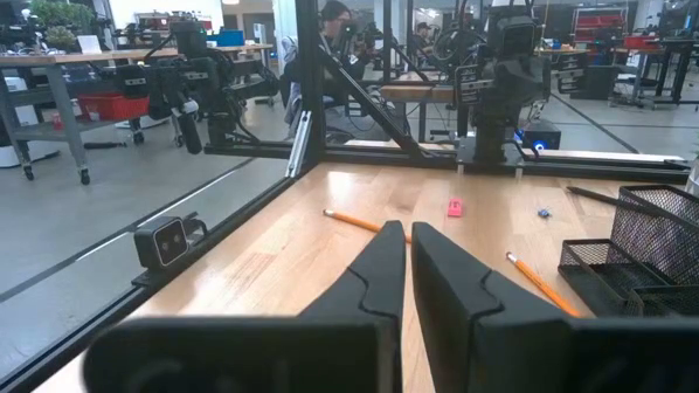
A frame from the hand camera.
If the robot kept only the left half of the image, would the pencil @ 510,256 still be visible?
No
If the gripper must avoid moving toward the pencil @ 510,256, should it shift left or right in the camera image?
Left
